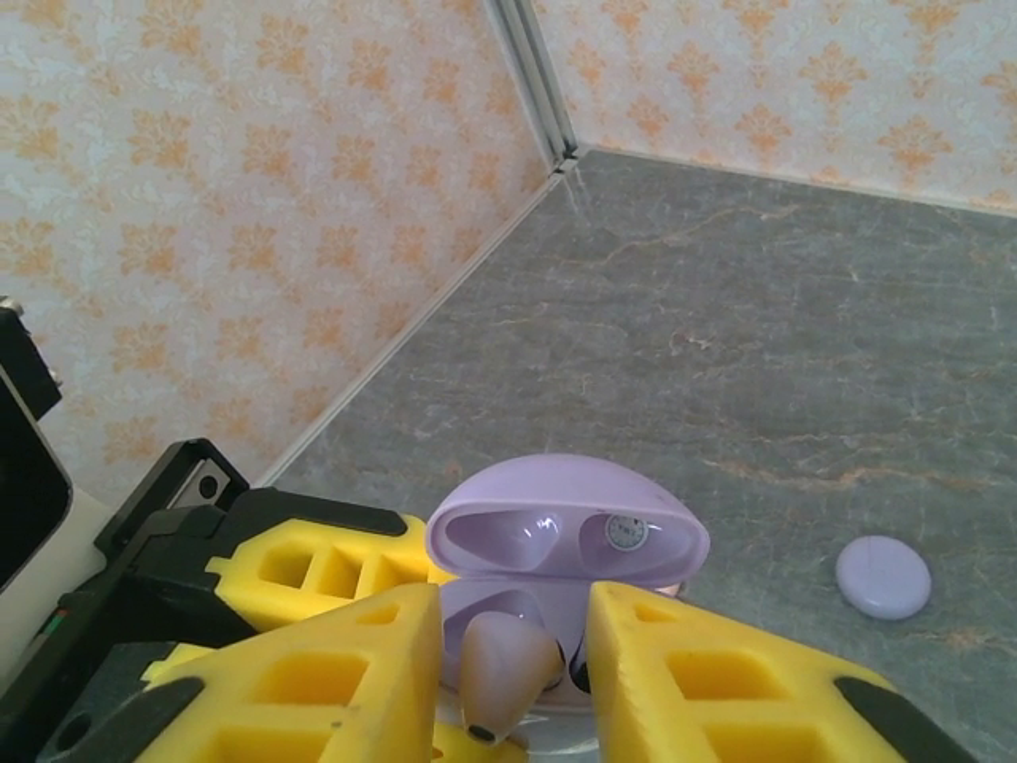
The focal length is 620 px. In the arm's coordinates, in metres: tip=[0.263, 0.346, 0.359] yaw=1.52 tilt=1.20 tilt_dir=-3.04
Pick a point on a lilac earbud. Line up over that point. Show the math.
Lilac earbud: at (509, 668)
Going straight down, the gripper lands at: (533, 625)
Offset right in the image ~ -0.004 m
Offset up in the image ~ -0.006 m
Image right, in the arm's axes = (cos(yaw), sin(yaw)) = (cos(1.52), sin(1.52)) = (0.051, 0.999)
Image up, in the arm's axes = (-sin(yaw), cos(yaw)) = (-0.999, 0.051)
Move = offset right * image right + offset up * image up = -0.004 * (0.051, 0.999) + (-0.006) * (-0.999, 0.051) = (0.006, -0.004) m
Goal = tip + move = (0.263, 0.346) + (0.006, -0.004) = (0.269, 0.342) m
Distance to move = sqrt(0.006**2 + (-0.004)**2) = 0.007 m
Lined up to begin with (within 0.02 m)? 0.007 < 0.02, so yes
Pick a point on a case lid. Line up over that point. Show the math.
Case lid: at (568, 533)
Going straight down, the gripper lands at: (533, 625)
Offset right in the image ~ 0.007 m
Offset up in the image ~ 0.013 m
Image right, in the arm's axes = (cos(yaw), sin(yaw)) = (cos(1.52), sin(1.52)) = (0.051, 0.999)
Image up, in the arm's axes = (-sin(yaw), cos(yaw)) = (-0.999, 0.051)
Move = offset right * image right + offset up * image up = 0.007 * (0.051, 0.999) + 0.013 * (-0.999, 0.051) = (-0.013, 0.008) m
Goal = tip + move = (0.263, 0.346) + (-0.013, 0.008) = (0.250, 0.354) m
Distance to move = sqrt((-0.013)**2 + 0.008**2) = 0.015 m
Lined up to begin with (within 0.02 m)? 0.015 < 0.02, so yes
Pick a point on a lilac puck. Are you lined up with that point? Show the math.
Lilac puck: at (884, 576)
Going straight down, the gripper lands at: (533, 625)
Offset right in the image ~ 0.107 m
Offset up in the image ~ 0.117 m
Image right, in the arm's axes = (cos(yaw), sin(yaw)) = (cos(1.52), sin(1.52)) = (0.051, 0.999)
Image up, in the arm's axes = (-sin(yaw), cos(yaw)) = (-0.999, 0.051)
Move = offset right * image right + offset up * image up = 0.107 * (0.051, 0.999) + 0.117 * (-0.999, 0.051) = (-0.111, 0.113) m
Goal = tip + move = (0.263, 0.346) + (-0.111, 0.113) = (0.152, 0.459) m
Distance to move = sqrt((-0.111)**2 + 0.113**2) = 0.158 m
Lined up (within 0.02 m)? 0.158 >= 0.02, so no
